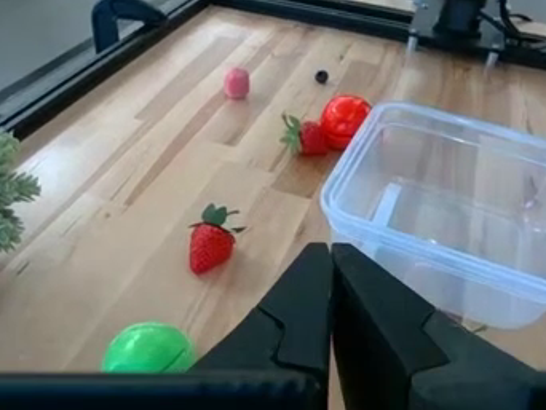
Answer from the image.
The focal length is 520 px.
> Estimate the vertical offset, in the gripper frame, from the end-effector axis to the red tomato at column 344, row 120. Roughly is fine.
2 in down
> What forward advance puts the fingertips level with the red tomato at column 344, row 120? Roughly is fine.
About 15 in
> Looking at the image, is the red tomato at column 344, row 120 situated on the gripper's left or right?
Right
